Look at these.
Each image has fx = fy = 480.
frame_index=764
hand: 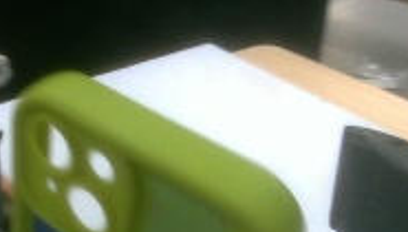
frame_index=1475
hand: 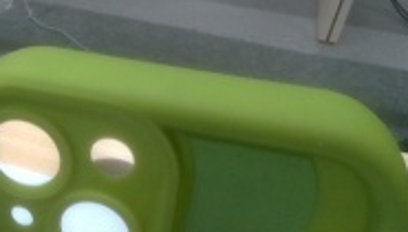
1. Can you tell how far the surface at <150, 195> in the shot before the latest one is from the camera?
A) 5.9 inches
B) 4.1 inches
B
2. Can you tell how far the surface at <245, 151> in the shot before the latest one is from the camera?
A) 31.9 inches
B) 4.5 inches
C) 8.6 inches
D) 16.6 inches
D
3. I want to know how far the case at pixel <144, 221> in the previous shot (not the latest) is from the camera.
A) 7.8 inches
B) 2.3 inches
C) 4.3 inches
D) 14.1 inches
C
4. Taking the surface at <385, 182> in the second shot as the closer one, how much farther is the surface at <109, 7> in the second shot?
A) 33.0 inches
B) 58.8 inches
B
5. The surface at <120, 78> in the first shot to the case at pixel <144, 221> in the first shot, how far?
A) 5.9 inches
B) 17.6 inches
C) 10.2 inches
B
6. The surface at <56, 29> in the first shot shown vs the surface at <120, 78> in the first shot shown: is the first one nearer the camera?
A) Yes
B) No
B
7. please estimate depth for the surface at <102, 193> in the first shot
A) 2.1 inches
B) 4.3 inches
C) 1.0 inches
B
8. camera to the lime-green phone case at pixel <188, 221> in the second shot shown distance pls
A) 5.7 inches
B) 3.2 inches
B
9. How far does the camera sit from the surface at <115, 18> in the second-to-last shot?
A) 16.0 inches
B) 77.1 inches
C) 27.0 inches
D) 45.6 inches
D
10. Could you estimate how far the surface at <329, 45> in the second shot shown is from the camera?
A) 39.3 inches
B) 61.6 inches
B
